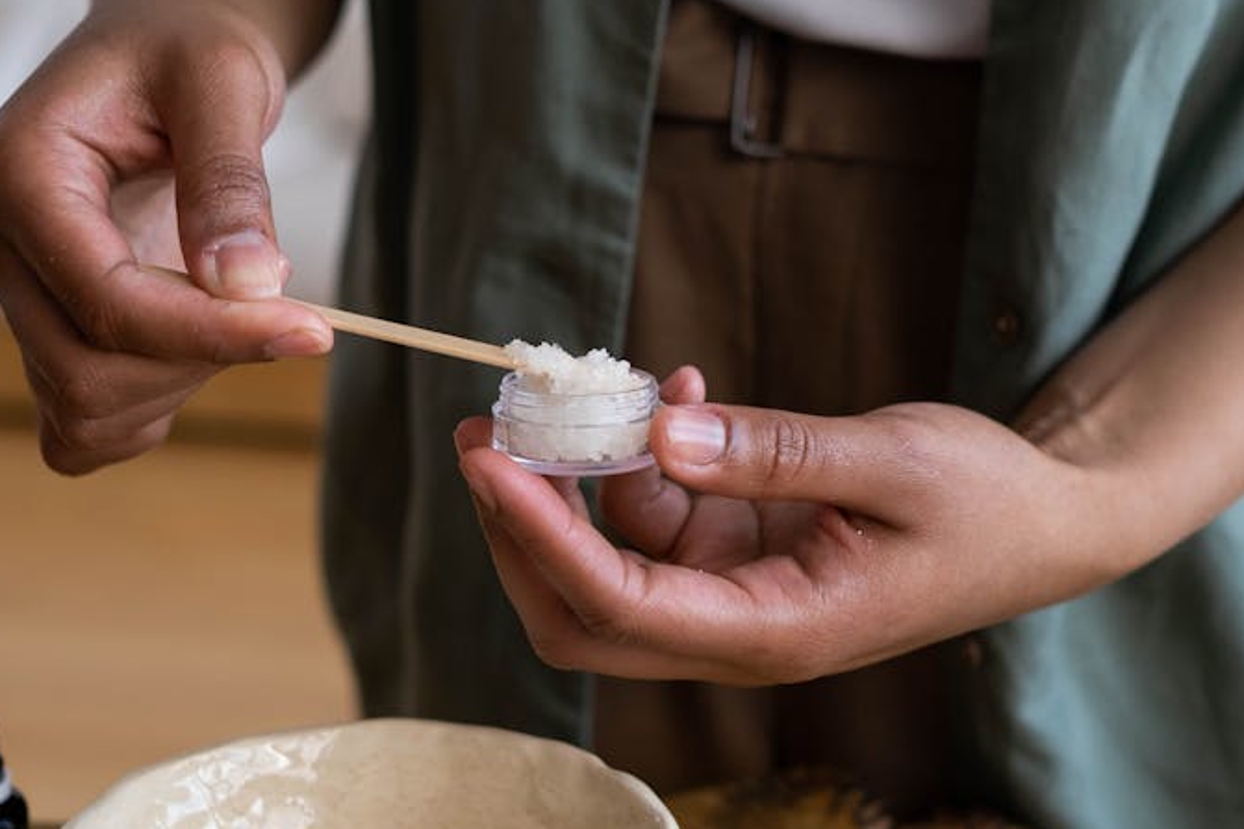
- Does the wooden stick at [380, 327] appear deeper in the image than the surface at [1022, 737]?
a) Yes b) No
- b
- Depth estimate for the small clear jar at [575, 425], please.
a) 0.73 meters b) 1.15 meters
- a
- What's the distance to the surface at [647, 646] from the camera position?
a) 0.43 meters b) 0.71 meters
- b
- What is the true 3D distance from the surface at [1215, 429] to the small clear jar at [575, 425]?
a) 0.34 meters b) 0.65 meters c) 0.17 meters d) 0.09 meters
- c
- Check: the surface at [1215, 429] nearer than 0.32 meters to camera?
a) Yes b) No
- b
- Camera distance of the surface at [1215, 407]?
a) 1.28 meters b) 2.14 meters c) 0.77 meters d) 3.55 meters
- c
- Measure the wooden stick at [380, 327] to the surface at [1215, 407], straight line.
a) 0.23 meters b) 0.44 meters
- a
